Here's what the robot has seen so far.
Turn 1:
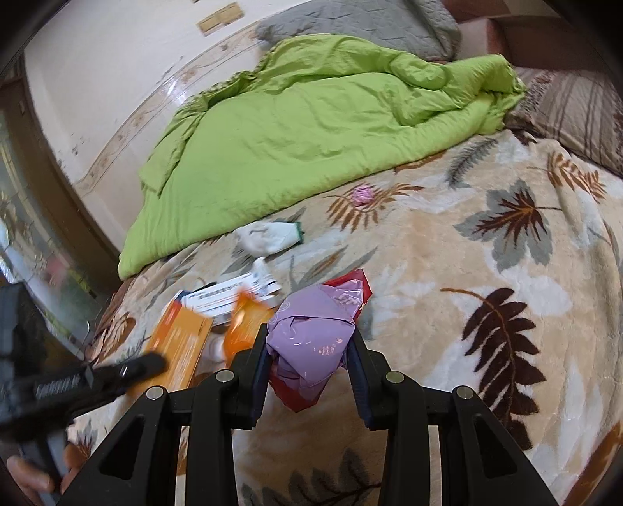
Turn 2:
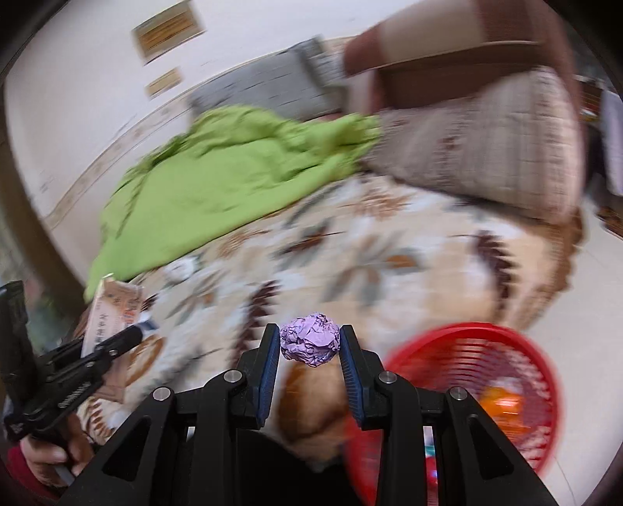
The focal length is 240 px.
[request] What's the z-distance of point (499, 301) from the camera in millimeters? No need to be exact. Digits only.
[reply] 232
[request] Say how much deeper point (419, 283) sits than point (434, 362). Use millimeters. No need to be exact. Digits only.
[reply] 56
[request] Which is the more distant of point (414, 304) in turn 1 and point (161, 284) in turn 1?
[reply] point (161, 284) in turn 1
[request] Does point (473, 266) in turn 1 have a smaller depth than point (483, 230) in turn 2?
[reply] Yes
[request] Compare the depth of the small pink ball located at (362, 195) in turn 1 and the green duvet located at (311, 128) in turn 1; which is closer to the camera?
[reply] small pink ball
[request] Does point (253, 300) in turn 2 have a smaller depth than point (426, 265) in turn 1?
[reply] No
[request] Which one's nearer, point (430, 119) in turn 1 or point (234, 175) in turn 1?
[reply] point (430, 119) in turn 1
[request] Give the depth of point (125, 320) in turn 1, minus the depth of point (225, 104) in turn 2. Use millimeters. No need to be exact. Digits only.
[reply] -327
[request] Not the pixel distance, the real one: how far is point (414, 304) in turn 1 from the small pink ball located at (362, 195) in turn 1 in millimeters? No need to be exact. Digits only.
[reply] 209
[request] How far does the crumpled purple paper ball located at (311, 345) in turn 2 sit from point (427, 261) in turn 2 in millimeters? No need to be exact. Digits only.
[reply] 256
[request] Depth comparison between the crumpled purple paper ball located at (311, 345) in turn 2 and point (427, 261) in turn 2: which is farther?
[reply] point (427, 261) in turn 2
